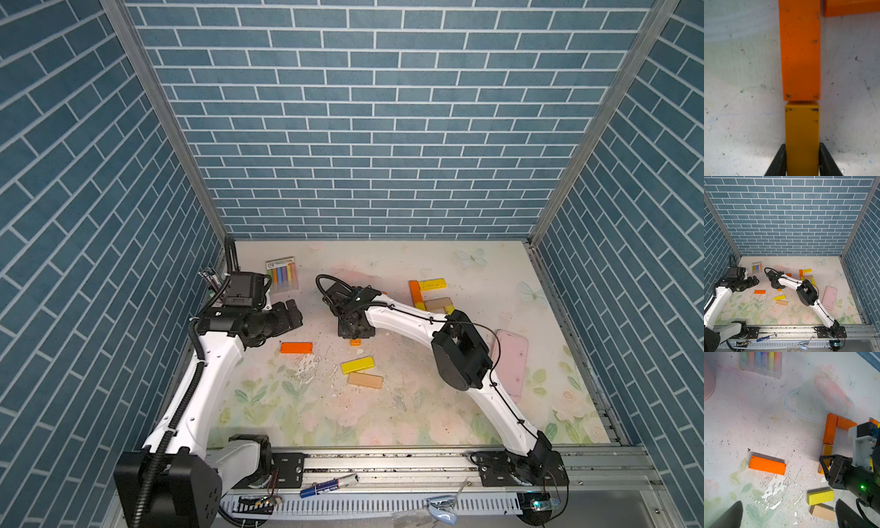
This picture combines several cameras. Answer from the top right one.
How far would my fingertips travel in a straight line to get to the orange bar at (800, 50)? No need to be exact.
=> About 3 in.
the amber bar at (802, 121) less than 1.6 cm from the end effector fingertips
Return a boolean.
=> false
